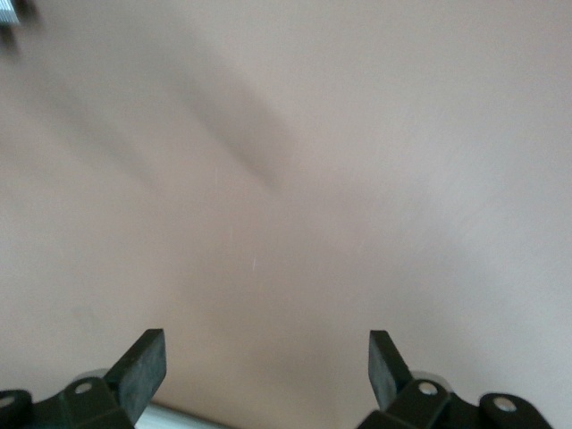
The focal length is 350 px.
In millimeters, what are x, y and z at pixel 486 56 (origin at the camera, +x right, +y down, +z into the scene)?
(137, -112, 238)

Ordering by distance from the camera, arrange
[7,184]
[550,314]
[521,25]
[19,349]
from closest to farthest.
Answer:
[521,25] → [7,184] → [550,314] → [19,349]

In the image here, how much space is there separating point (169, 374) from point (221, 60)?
0.318 m

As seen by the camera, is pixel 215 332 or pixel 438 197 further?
pixel 215 332

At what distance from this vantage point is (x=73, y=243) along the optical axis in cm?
31.1

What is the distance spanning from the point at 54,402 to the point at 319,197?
21.6 cm

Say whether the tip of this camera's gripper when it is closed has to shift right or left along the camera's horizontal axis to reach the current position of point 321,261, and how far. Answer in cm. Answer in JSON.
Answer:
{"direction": "right", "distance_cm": 3.9}

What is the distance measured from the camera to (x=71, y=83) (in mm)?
256

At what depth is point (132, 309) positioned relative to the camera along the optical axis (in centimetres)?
33.8

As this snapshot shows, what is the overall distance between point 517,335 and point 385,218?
18.6 cm

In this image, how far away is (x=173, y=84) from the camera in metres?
0.253

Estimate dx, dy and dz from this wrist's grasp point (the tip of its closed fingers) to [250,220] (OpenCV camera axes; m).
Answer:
(-0.022, -0.061, 0.130)

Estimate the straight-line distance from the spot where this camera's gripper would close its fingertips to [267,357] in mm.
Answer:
208

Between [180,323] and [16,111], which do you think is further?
[180,323]

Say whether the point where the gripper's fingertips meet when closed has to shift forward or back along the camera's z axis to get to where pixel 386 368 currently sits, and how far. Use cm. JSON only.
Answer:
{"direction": "back", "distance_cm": 4.4}

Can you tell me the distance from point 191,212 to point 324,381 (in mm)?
227

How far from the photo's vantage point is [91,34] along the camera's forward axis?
24.2cm

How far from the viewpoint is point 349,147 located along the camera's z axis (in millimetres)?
267

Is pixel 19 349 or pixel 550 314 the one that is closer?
pixel 550 314

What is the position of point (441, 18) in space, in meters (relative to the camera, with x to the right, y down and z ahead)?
(0.102, -0.134, 0.230)

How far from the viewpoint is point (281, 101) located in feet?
0.838

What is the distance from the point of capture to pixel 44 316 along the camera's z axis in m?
0.346

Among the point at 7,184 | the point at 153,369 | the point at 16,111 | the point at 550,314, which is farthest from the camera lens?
the point at 550,314

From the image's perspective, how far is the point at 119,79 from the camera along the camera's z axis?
25.3 cm

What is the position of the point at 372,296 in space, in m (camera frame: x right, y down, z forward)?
(0.077, 0.072, 0.321)

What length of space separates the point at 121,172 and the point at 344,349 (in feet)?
0.873

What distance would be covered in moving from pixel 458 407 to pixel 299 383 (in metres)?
0.296
